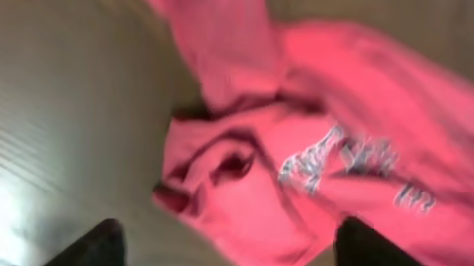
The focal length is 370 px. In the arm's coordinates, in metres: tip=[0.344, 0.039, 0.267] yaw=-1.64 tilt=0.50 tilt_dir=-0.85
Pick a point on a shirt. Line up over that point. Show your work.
Shirt: at (321, 163)
Where the gripper would land: (124, 111)
Error right in the image ≈ 0.203 m
Error up in the image ≈ -0.060 m
Image right, in the arm's axes = (cos(yaw), sin(yaw)) = (cos(-1.64), sin(-1.64)) = (-0.069, -0.998)
Image up, in the arm's axes = (-sin(yaw), cos(yaw)) = (0.998, -0.069)
Move = error right × image right + error up × image up = 0.203 × (-0.069, -0.998) + (-0.060) × (0.998, -0.069) = (-0.074, -0.198) m
Goal = tip + move = (0.344, 0.039) + (-0.074, -0.198) = (0.270, -0.159) m
Distance to move = √((-0.074)² + (-0.198)²) = 0.211 m
Already lined up (within 0.02 m)? 0.211 ≥ 0.02, so no
